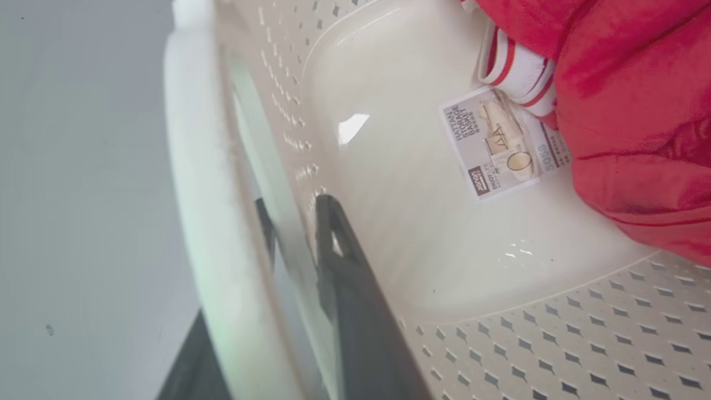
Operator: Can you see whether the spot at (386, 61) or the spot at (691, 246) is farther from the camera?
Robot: The spot at (386, 61)
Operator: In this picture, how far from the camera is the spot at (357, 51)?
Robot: 277 millimetres
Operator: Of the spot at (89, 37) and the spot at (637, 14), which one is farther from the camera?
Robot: The spot at (89, 37)
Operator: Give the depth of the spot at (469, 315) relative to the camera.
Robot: 279 millimetres
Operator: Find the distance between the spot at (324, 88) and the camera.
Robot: 272 millimetres
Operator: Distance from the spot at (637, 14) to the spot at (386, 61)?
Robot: 143 millimetres
